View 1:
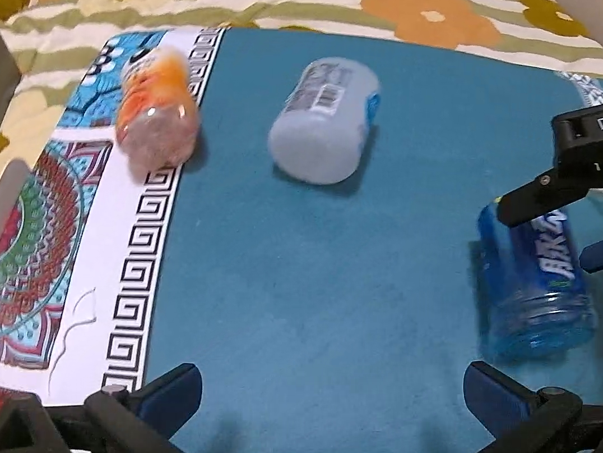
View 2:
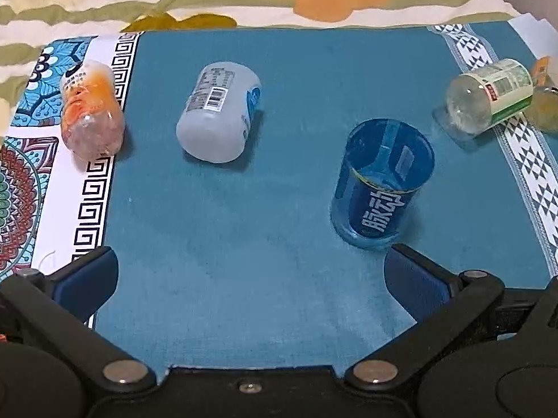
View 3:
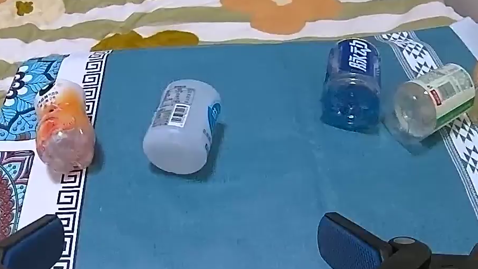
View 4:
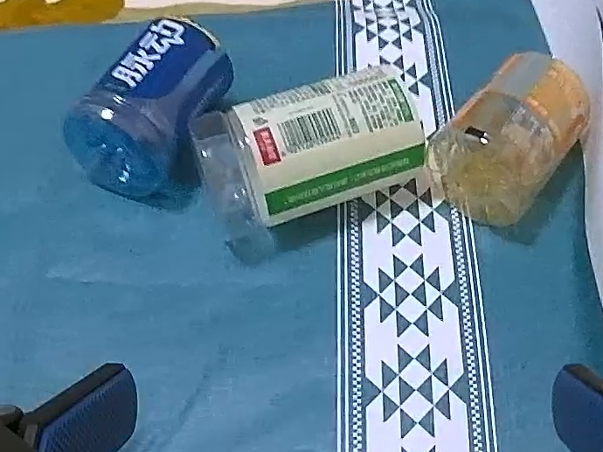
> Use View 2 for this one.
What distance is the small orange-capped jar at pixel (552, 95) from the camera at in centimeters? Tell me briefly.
37.3 cm from the camera.
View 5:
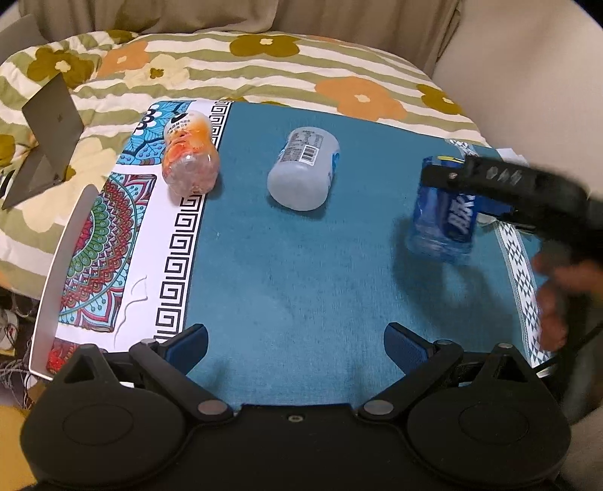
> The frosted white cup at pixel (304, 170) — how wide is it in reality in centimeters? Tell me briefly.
roughly 5.6 cm
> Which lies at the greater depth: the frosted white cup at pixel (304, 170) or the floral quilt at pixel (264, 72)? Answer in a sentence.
That's the floral quilt.
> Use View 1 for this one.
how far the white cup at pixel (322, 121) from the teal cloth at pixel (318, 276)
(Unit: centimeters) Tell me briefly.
Around 9.4 cm, point to point.
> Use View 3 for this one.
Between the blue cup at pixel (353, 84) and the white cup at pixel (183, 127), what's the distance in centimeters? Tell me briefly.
Straight line: 17.4 cm.
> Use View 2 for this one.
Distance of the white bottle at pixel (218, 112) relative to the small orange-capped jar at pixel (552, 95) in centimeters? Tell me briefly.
Looks like 35.6 cm.
